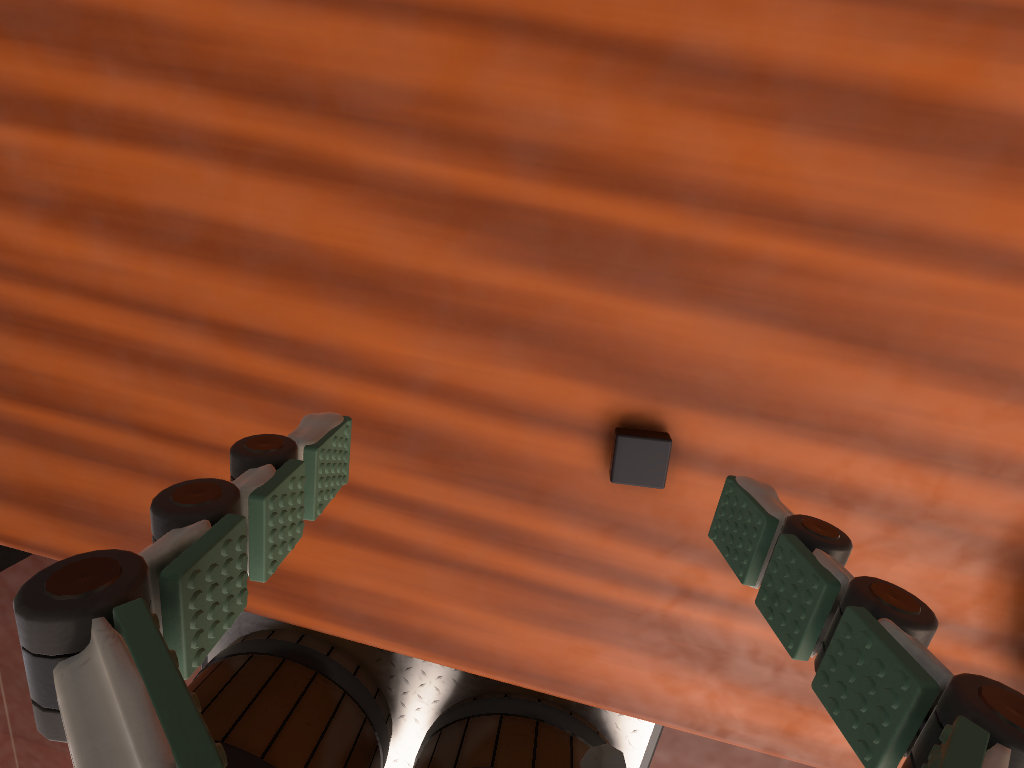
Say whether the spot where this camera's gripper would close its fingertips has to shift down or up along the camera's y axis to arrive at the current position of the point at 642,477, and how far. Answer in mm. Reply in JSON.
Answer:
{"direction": "down", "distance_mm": 29}

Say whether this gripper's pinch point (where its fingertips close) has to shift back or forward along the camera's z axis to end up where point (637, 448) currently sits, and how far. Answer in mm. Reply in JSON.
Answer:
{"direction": "forward", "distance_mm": 139}

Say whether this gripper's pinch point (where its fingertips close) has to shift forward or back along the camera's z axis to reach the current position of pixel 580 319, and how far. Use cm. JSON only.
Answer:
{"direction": "forward", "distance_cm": 13.7}

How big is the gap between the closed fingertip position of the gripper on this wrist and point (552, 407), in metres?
0.16

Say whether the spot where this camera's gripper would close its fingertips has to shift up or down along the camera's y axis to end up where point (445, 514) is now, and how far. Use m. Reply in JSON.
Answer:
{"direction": "down", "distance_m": 0.065}

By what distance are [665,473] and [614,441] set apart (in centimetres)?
3.6

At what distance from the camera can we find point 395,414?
0.32m

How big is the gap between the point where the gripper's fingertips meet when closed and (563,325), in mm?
156

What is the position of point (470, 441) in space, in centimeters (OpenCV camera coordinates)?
(-2.8, 3.9, 31.6)

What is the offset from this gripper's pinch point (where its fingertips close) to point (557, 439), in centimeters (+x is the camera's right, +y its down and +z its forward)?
(2.3, 0.7, 16.0)

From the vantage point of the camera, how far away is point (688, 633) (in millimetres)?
331

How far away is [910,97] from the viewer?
0.23 meters

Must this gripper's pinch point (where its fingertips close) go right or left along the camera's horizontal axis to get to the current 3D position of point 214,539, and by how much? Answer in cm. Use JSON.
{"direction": "left", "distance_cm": 6.0}

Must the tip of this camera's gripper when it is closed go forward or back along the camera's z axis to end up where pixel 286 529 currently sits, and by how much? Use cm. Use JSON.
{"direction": "back", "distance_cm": 3.9}

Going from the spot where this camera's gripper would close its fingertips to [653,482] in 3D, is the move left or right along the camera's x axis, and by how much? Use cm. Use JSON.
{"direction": "right", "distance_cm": 8.1}

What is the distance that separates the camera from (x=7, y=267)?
333mm

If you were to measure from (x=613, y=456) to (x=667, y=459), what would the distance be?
0.03 m

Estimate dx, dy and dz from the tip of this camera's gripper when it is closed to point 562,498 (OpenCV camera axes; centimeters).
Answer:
(2.7, 4.9, 17.1)

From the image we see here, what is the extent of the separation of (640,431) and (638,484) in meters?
0.03

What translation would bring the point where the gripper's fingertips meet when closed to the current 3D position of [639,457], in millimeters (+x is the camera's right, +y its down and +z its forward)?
(71, 16, 140)
